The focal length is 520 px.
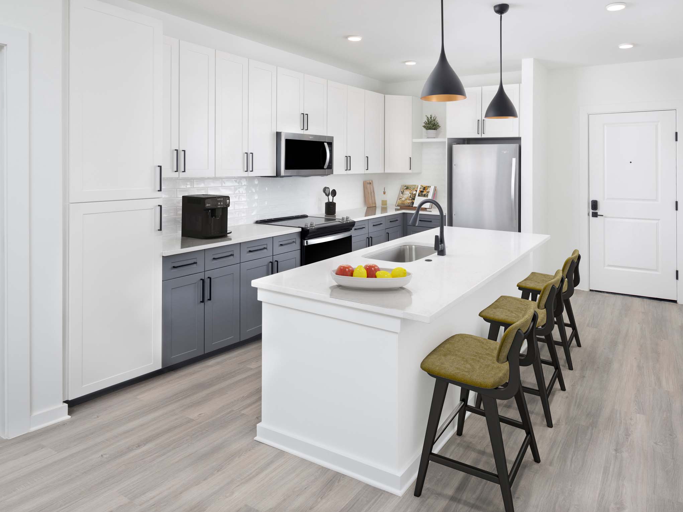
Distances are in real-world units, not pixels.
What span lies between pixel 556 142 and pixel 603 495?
4.81 metres

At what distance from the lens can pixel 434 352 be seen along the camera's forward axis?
2.34 metres

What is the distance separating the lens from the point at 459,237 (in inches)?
163

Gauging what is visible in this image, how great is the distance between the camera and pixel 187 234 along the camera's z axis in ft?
13.4

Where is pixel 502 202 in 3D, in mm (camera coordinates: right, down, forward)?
(1823, -606, 5812)

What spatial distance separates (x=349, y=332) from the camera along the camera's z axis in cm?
237

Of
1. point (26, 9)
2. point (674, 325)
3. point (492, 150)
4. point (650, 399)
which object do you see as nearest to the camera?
point (26, 9)

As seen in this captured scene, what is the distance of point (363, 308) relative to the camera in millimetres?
2262

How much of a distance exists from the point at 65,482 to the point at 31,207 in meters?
1.39

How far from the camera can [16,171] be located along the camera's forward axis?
8.79 ft

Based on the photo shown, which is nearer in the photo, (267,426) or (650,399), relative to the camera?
(267,426)

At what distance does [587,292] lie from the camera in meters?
6.10

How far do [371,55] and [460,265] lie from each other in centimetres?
319

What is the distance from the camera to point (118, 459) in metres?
2.55

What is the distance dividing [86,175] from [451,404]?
96.5 inches

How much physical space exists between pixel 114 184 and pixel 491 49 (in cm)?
377

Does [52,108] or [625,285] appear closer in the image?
[52,108]

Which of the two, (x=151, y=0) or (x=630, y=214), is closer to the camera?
(x=151, y=0)

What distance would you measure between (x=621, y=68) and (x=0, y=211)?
5.99 meters

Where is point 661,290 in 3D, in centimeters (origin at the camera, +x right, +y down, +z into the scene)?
(357, 38, 570)

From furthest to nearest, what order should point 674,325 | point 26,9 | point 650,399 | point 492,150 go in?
point 492,150 > point 674,325 > point 650,399 > point 26,9

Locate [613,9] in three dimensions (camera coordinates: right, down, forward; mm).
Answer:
(2005, -1821, 3775)

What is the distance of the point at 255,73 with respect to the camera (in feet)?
14.6
